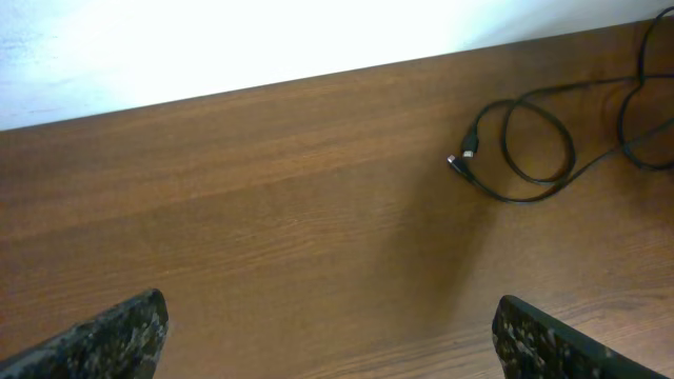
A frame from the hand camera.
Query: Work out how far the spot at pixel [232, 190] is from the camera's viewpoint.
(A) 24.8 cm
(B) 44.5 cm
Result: B
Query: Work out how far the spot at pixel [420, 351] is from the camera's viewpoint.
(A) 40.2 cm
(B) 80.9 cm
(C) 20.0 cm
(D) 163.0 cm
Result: A
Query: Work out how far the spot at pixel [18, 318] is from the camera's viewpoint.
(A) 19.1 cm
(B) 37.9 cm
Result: B
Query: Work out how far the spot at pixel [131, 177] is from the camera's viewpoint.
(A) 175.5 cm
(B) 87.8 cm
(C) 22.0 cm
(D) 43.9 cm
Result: D
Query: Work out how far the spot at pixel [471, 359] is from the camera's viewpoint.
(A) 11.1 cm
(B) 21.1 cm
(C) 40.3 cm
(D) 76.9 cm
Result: C
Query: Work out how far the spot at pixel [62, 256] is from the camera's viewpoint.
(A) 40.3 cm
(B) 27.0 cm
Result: A
